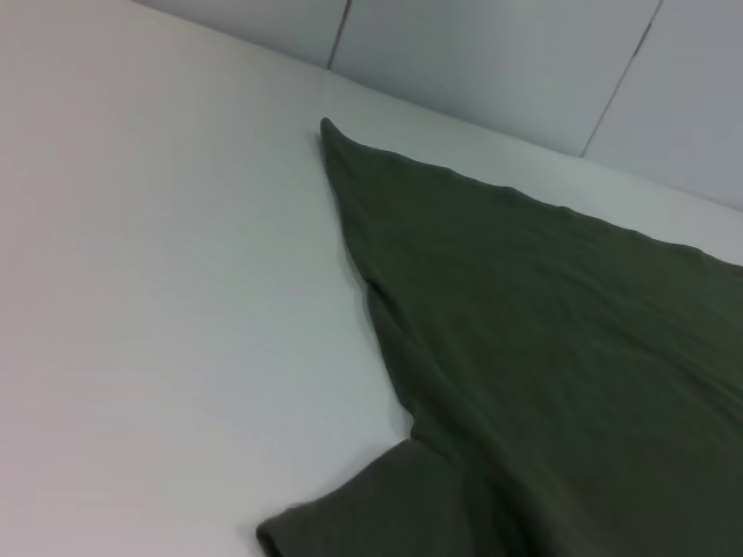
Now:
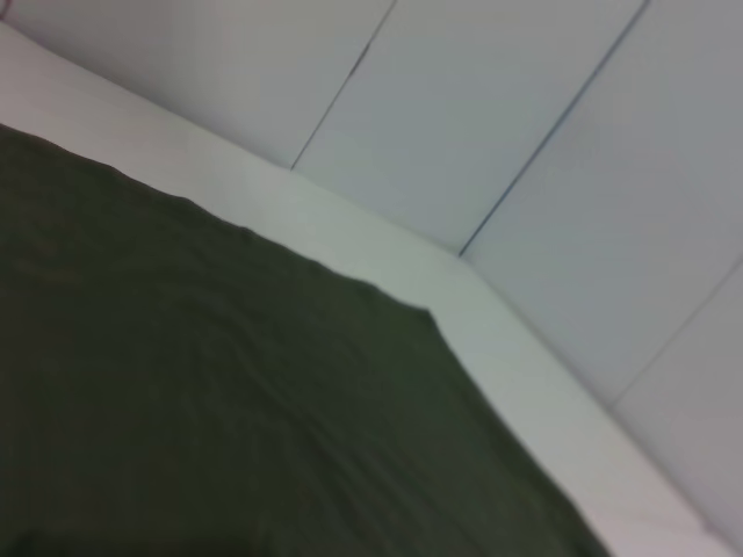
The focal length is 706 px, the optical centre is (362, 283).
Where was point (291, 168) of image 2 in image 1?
[581, 156]
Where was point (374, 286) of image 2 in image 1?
[696, 250]
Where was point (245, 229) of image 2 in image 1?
[563, 208]
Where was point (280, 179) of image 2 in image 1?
[576, 166]
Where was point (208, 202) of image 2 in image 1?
[526, 190]
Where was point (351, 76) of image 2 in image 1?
[636, 55]
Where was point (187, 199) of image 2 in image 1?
[509, 187]
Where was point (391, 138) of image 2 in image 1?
[684, 109]
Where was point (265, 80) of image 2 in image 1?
[552, 77]
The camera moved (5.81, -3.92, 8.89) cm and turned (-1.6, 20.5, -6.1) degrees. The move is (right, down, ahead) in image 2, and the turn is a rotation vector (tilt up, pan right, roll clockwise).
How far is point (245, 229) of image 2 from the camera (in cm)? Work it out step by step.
Match in image 1: (563, 208)
Lens distortion: small
Without the rotation = (563, 208) rotated by (1.6, -20.5, 6.1) degrees = (313, 199)
Disparity in x = 313 − 245 = 68 px
Pixels from centre = 313 − 362 = -49 px
Depth = (focal length × move right − pixels from centre × move ahead) / disparity = (706 × 5.81 − (-49) × 8.89) / 68 = (4101.86 − (-435.61)) / 68 = 4537.47 / 68 = 66.7 cm
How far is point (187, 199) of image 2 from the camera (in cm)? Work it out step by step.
Match in image 1: (509, 187)
Lens distortion: small
Without the rotation = (509, 187) rotated by (1.6, -20.5, 6.1) degrees = (264, 171)
Disparity in x = 264 − 187 = 77 px
Pixels from centre = 264 − 362 = -98 px
Depth = (focal length × move right − pixels from centre × move ahead) / disparity = (706 × 5.81 − (-98) × 8.89) / 77 = (4101.86 − (-871.22)) / 77 = 4973.08 / 77 = 64.6 cm
